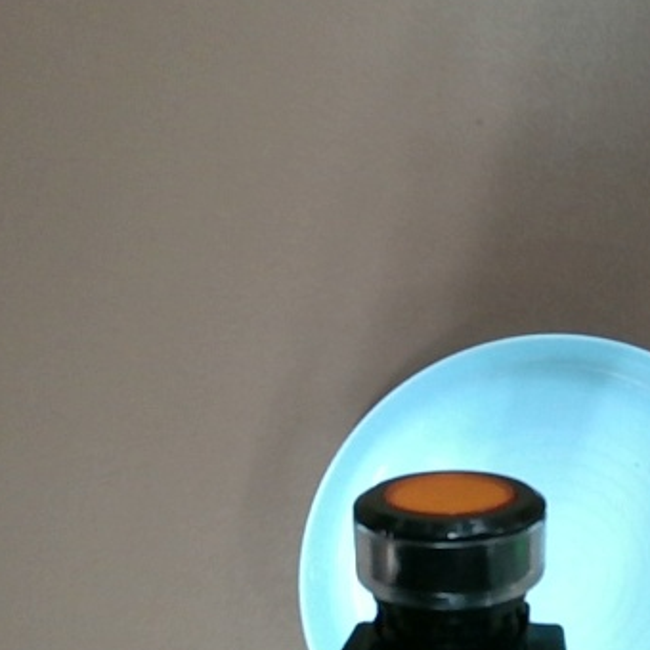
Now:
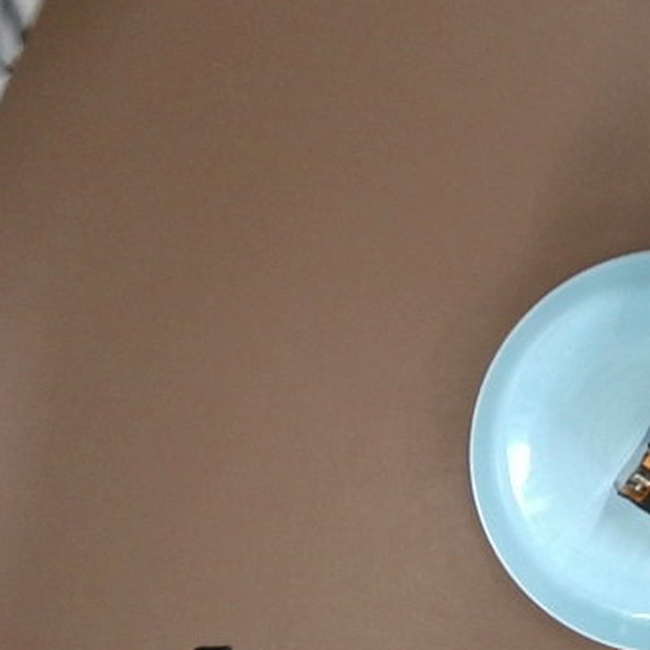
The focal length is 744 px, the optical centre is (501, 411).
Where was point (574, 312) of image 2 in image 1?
[400, 432]
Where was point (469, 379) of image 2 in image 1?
[291, 532]
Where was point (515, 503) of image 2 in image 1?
out of view
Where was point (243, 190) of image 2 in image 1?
out of view
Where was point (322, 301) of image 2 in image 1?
[84, 470]
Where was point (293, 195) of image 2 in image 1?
[17, 345]
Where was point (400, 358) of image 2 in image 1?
[200, 522]
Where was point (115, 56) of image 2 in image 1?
out of view
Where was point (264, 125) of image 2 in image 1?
out of view
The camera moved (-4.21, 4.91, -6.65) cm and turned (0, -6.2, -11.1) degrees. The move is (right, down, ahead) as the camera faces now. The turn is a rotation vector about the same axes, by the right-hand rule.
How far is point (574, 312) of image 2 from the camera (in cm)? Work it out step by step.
In image 1: (400, 432)
Lens distortion: small
Corrected for the turn = (400, 432) rotated by (0, 6.2, 11.1) degrees = (478, 420)
Parallax in y = 420 − 312 = 108 px
Pixels from centre = 420 − 411 = 9 px
Depth = (focal length × move down − pixels from centre × move ahead) ÷ parallax = (744 × 4.91 − 9 × (-6.65)) ÷ 108 = (3653.04 − (-59.85)) ÷ 108 = 3712.89 ÷ 108 = 34.4 cm
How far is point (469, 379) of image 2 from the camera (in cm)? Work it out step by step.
In image 1: (291, 532)
Lens distortion: small
Corrected for the turn = (291, 532) rotated by (0, 6.2, 11.1) degrees = (357, 495)
Parallax in y = 495 − 379 = 116 px
Pixels from centre = 495 − 411 = 84 px
Depth = (focal length × move down − pixels from centre × move ahead) ÷ parallax = (744 × 4.91 − 84 × (-6.65)) ÷ 116 = (3653.04 − (-558.6)) ÷ 116 = 4211.64 ÷ 116 = 36.3 cm
